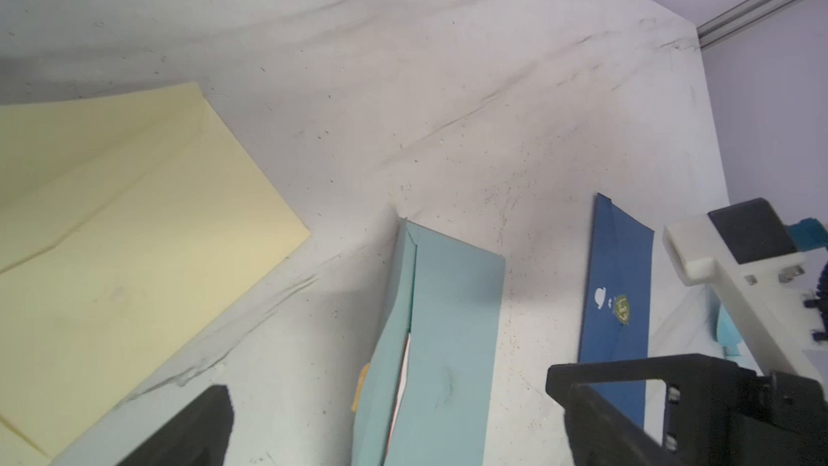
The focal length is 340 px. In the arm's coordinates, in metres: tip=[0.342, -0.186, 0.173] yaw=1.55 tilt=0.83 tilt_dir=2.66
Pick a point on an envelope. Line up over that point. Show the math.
Envelope: at (619, 276)
Where the gripper would land: (303, 348)
Offset right in the picture ≈ 0.341 m
Offset up in the picture ≈ 0.054 m
Picture right, in the arm's axes = (cos(yaw), sin(yaw)) = (cos(1.55), sin(1.55)) = (0.021, 1.000)
Picture up, in the arm's axes = (-sin(yaw), cos(yaw)) = (-1.000, 0.021)
Move = offset right × picture right + offset up × picture up = 0.341 × (0.021, 1.000) + 0.054 × (-1.000, 0.021) = (-0.047, 0.342) m
Target = tip + move = (0.342, -0.186) + (-0.047, 0.342) = (0.295, 0.156) m
Distance to move = √((-0.047)² + 0.342²) = 0.345 m
Already lined up (within 0.02 m)? 0.345 ≥ 0.02, so no
